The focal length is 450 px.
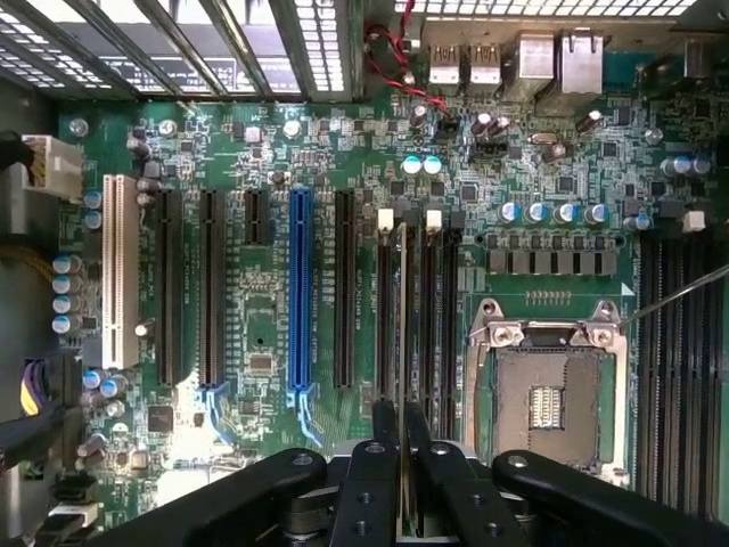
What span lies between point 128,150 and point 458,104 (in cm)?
15.6

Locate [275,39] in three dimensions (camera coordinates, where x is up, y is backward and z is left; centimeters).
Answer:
(8.3, -15.5, 3.1)

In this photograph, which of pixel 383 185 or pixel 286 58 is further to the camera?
pixel 383 185

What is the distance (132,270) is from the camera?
20.3cm

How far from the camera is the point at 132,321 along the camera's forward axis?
0.665 feet

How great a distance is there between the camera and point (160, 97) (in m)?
0.207

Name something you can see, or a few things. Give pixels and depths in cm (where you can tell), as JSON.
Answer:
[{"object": "empty processor socket", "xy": [547, 393], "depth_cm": 21.0}, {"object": "ram", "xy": [402, 341]}]

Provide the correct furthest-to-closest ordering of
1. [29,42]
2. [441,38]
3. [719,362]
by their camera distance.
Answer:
[719,362] > [441,38] > [29,42]

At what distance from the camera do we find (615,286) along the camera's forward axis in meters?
0.211

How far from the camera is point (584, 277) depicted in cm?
21.1

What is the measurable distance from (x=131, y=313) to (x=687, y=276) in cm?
25.8

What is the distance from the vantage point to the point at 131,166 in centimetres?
20.9

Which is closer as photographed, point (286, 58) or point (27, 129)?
point (286, 58)

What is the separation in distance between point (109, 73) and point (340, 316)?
14.1cm

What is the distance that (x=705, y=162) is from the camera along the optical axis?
202 millimetres

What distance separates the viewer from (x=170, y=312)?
7.96 inches

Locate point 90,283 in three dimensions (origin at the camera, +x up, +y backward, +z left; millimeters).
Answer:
(-2, -209, 129)

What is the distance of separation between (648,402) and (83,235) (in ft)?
0.907
